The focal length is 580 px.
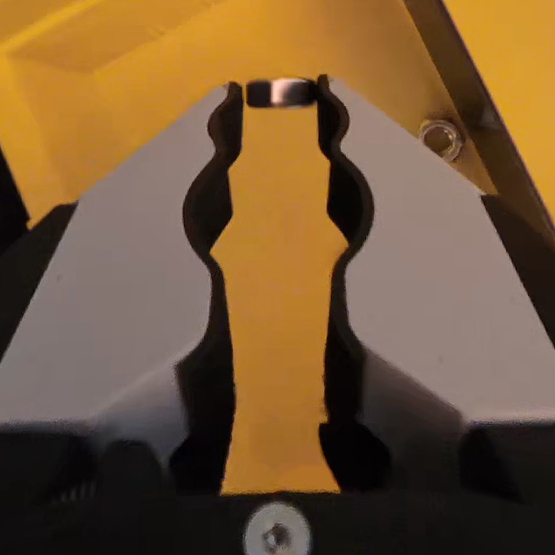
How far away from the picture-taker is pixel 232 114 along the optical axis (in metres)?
0.121

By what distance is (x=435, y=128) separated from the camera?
207mm

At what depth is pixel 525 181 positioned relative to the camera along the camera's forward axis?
15.3 centimetres

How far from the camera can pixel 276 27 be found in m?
0.219

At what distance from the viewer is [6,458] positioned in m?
0.067
